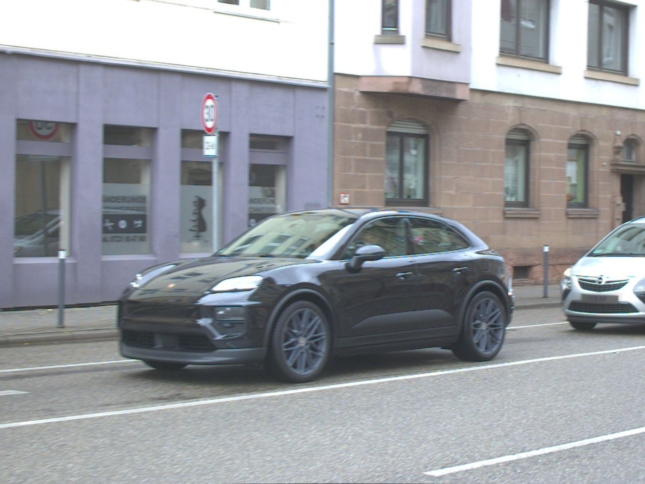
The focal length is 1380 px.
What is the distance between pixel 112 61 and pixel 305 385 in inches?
397

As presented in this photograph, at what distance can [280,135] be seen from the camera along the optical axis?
935 inches

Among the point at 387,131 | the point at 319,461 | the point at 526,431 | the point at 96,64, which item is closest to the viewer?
the point at 319,461

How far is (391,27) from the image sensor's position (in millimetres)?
25559

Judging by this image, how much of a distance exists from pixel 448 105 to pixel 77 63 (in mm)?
9271

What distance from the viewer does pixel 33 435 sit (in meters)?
9.45

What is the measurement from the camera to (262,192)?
23.6 meters

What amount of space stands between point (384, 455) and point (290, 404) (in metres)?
2.39

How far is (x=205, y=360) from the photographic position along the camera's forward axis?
12.3 meters

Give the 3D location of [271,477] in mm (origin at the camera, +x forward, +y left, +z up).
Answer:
(8246, 301, -1393)

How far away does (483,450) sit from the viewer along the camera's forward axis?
9364 millimetres

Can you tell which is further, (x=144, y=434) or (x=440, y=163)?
(x=440, y=163)

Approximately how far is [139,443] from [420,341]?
493 centimetres

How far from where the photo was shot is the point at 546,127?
3014 centimetres

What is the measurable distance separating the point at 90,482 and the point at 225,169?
620 inches

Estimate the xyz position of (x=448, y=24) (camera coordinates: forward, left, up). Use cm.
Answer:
(2796, -256, 437)

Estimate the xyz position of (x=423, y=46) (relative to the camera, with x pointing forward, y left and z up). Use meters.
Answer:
(25.59, -1.87, 3.60)

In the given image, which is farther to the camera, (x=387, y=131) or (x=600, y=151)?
(x=600, y=151)

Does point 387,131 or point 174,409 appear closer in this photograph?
point 174,409

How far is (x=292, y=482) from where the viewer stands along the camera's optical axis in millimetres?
8146

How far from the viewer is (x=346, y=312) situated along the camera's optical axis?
12.9 metres

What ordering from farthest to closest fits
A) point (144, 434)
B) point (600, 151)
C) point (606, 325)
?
1. point (600, 151)
2. point (606, 325)
3. point (144, 434)

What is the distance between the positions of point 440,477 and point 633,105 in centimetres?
2571
